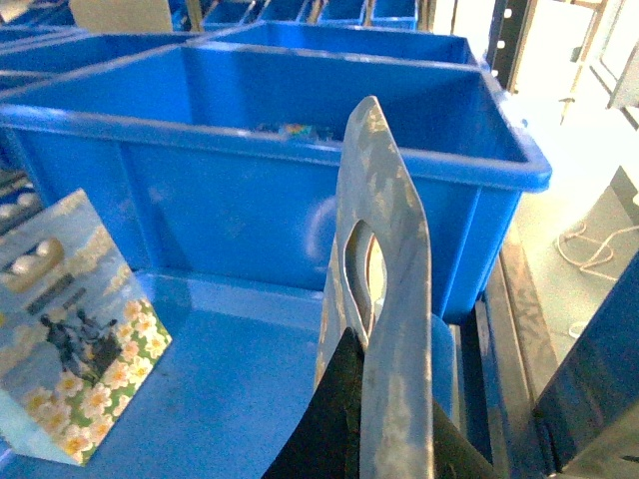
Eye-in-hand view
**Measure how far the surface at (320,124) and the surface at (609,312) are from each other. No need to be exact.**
About 51 cm.

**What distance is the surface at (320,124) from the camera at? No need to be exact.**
About 63 cm.

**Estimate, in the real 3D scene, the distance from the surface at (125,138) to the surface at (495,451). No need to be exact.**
About 37 cm.

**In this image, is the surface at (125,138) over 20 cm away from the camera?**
Yes.

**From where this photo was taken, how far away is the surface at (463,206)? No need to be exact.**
About 30 cm.

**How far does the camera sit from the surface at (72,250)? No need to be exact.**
About 28 cm.

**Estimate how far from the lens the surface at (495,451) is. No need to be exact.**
About 29 cm.

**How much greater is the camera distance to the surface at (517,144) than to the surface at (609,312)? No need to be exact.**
About 11 cm.

